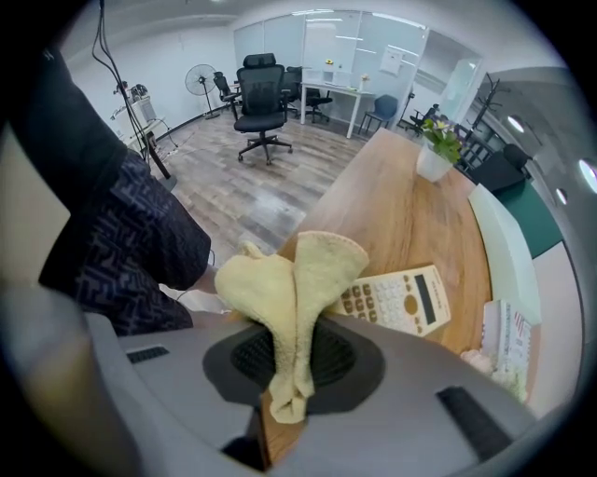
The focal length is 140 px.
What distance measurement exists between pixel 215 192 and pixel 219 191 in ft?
0.142

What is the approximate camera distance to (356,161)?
28.0 cm

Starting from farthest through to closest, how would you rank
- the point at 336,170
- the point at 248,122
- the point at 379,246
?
the point at 336,170
the point at 248,122
the point at 379,246

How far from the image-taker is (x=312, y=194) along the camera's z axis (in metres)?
1.354

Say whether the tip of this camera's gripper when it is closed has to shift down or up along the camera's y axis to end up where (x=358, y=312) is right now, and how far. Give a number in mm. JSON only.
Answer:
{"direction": "down", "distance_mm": 25}

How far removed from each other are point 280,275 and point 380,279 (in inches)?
4.52

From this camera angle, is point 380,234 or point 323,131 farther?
point 323,131

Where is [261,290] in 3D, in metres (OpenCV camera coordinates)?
(-0.028, 0.039, 0.097)

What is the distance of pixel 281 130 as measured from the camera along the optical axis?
2.084m

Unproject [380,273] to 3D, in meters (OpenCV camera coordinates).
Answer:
(0.096, 0.044, 0.153)

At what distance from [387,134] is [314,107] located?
2868mm

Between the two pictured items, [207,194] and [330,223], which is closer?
[330,223]

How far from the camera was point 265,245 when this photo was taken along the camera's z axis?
1.076 metres

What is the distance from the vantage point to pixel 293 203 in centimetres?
128.4

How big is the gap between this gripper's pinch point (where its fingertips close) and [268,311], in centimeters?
2.4

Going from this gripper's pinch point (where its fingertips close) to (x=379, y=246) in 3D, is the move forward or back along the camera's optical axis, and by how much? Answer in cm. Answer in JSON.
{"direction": "forward", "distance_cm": 6.6}

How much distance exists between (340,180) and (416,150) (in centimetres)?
40.1

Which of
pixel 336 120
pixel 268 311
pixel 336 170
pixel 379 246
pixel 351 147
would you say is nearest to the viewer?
pixel 268 311

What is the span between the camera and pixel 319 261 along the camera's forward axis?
0.107 metres

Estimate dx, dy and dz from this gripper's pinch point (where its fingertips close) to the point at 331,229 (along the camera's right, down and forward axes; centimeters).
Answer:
(5.0, -6.2, 7.8)

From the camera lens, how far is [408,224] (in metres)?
0.193

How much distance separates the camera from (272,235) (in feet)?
3.683

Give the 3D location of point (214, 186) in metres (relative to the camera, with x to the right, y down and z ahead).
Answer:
(-0.949, -0.553, 1.379)

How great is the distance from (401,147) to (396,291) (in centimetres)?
46.5

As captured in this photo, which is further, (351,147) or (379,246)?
(351,147)

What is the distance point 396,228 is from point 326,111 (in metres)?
3.483

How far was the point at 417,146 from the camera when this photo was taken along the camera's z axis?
14.95 inches
